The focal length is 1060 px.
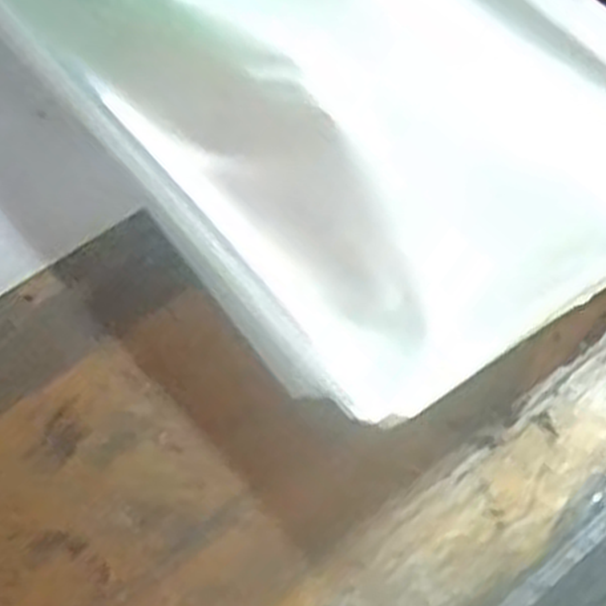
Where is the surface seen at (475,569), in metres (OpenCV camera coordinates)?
(0.079, 0.123, 0.488)

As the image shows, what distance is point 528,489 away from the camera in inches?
20.04

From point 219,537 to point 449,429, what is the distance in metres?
0.12

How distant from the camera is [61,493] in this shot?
500mm

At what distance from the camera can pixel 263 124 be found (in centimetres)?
55.9

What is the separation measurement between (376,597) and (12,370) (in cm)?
21.7

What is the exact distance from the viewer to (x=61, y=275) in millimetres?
572

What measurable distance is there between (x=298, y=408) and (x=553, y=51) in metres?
0.23

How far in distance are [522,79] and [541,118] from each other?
0.087 ft

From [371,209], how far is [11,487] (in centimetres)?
22.0

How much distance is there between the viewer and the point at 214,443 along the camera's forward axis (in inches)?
20.46

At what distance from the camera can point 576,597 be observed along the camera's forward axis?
481mm

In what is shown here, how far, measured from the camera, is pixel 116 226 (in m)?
0.59

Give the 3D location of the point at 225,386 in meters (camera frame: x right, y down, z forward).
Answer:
(-0.039, 0.042, 0.534)

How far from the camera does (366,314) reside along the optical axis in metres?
0.49

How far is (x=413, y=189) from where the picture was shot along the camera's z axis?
524 mm

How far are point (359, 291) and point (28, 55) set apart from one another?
25.1 cm

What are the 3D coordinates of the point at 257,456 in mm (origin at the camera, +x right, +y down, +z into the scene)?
(-23, 75, 519)
